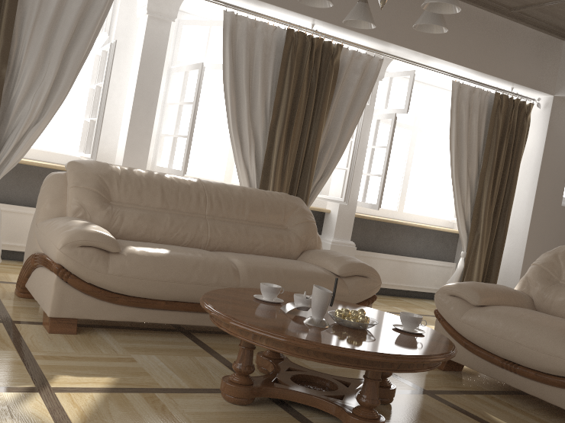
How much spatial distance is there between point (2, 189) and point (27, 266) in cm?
149

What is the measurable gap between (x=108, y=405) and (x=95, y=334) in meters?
1.02

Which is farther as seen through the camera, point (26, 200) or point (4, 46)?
point (26, 200)

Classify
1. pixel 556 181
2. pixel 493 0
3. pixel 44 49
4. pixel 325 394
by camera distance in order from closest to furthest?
pixel 325 394, pixel 44 49, pixel 493 0, pixel 556 181

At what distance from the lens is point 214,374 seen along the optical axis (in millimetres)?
3256

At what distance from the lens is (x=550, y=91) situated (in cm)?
681

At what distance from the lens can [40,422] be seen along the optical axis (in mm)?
2315

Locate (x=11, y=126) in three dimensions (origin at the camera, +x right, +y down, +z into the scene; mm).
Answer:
(-1845, -582, 4522)

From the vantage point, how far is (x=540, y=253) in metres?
7.01

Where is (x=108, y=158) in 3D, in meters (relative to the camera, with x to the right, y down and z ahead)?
(-1.44, -0.44, 5.55)

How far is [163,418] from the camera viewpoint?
8.46 feet

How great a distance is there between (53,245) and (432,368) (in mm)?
1956

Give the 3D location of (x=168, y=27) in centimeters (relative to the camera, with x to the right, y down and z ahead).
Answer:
(-91, -147, 530)

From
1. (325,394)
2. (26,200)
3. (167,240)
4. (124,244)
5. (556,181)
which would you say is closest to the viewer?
(325,394)

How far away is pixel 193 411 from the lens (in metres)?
2.71

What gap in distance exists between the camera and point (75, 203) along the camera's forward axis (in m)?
3.94

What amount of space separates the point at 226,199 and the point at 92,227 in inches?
46.4

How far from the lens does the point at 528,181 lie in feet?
22.9

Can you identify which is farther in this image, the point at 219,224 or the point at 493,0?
the point at 493,0

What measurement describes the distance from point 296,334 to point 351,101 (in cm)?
353

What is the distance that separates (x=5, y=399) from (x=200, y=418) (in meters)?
0.73

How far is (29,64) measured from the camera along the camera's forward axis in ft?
14.6

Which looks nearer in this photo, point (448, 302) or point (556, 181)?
point (448, 302)
